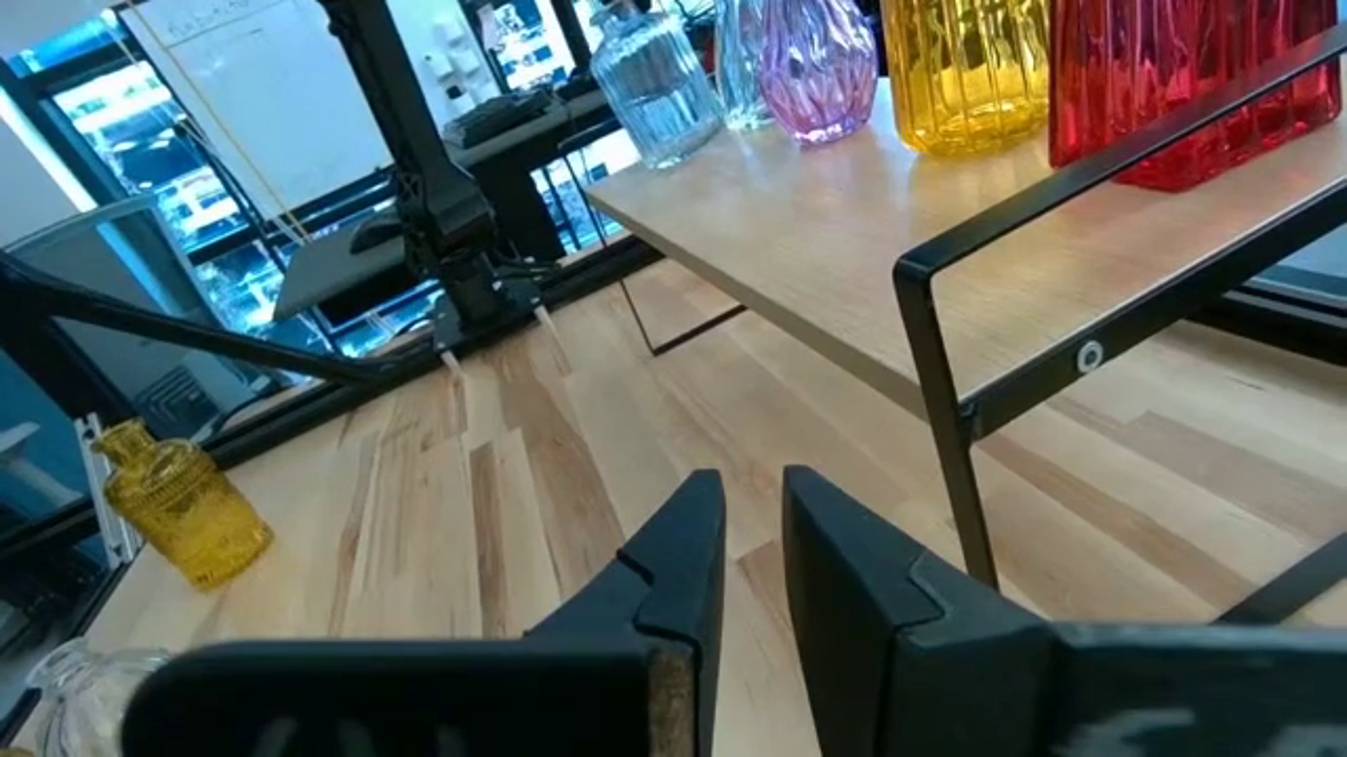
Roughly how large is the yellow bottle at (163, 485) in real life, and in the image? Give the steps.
True size ≈ 13.1 cm
Endpoints: (106, 431), (247, 564)
Apparent size = √((247 - 106)² + (564 - 431)²) = 194 px
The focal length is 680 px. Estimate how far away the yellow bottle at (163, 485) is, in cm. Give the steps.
Distance = focal length × true size / apparent size = 680 × 13.1 / 194 = 45.9 cm
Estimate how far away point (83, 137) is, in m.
2.874
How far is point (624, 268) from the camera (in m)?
0.770
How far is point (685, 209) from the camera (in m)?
0.349
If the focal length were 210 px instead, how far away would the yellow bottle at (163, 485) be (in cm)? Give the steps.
Distance = focal length × true size / apparent size = 210 × 13.1 / 194 = 14.2 cm
